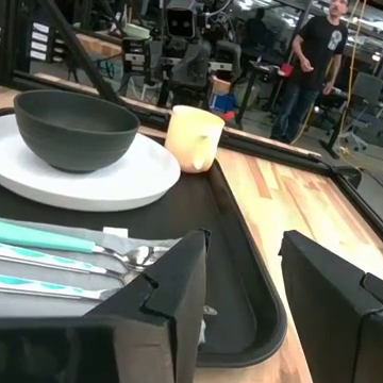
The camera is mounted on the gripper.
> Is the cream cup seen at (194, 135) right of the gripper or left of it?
left
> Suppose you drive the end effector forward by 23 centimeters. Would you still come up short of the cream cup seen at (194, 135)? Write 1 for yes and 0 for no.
1
